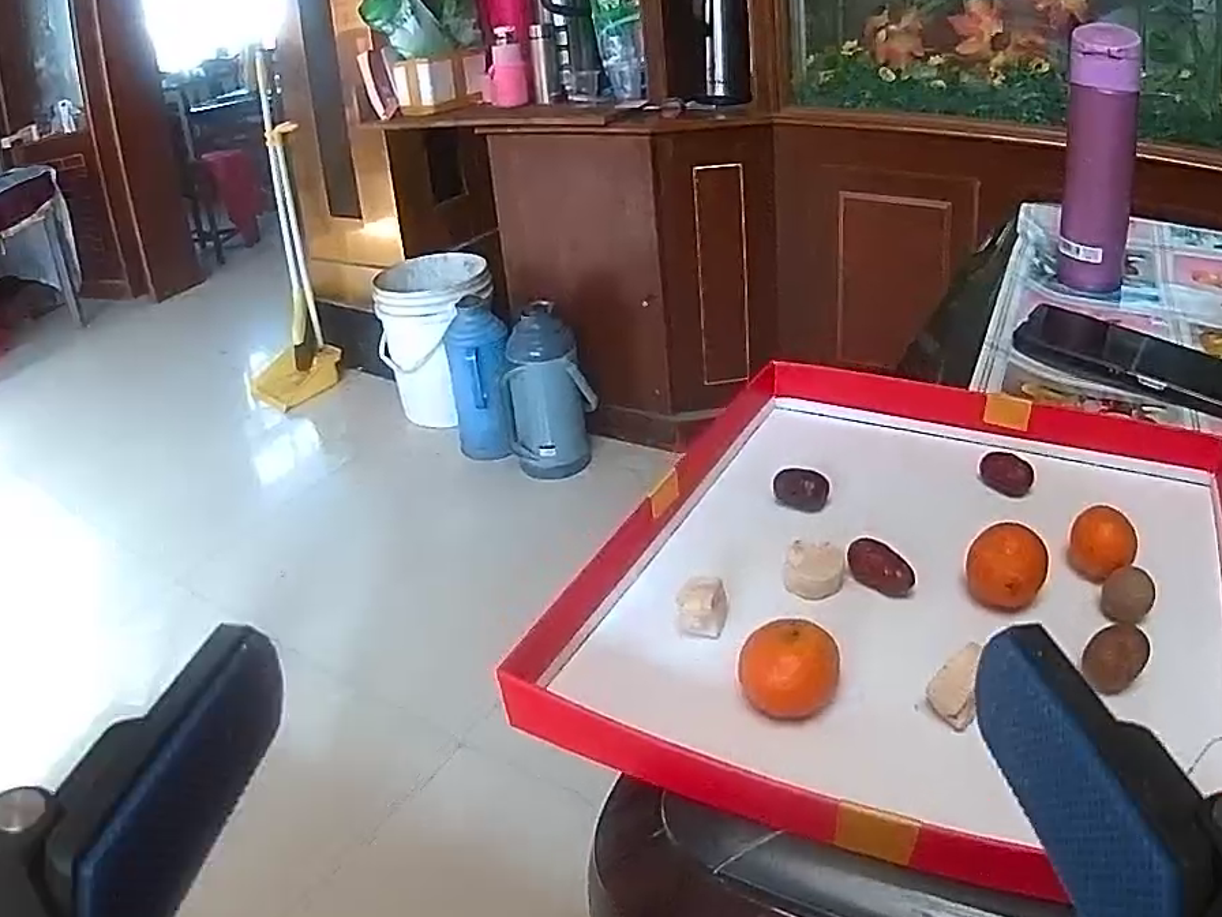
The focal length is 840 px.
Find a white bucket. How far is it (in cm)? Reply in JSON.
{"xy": [415, 300], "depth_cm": 189.9}
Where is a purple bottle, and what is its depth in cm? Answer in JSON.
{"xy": [1104, 53], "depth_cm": 54.4}
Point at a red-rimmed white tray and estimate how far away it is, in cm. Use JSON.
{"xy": [604, 676], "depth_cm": 30.0}
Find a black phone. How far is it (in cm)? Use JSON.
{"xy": [1059, 337], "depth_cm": 52.3}
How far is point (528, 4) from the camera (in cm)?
184.3
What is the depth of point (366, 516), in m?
1.741
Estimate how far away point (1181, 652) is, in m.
0.265
